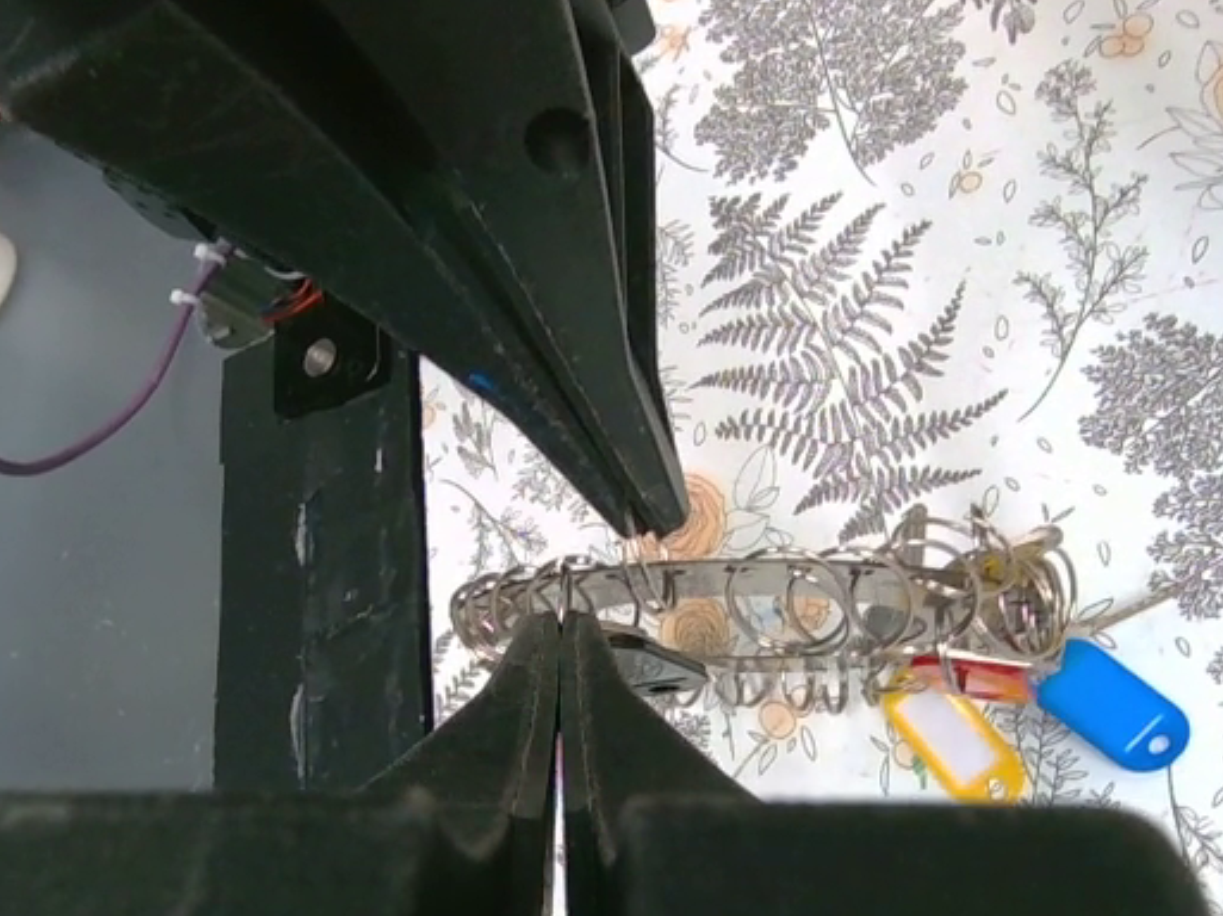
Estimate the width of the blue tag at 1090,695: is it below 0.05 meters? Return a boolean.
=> True
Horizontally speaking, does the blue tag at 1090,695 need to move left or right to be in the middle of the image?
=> Left
